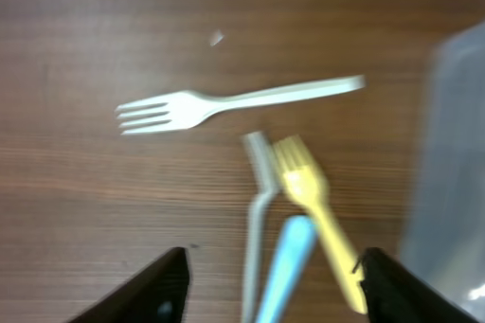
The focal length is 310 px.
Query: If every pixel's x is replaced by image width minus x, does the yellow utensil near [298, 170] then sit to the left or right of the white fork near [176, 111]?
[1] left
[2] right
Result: 1
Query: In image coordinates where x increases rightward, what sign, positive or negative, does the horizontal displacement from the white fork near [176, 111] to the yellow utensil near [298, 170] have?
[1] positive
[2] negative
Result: 1
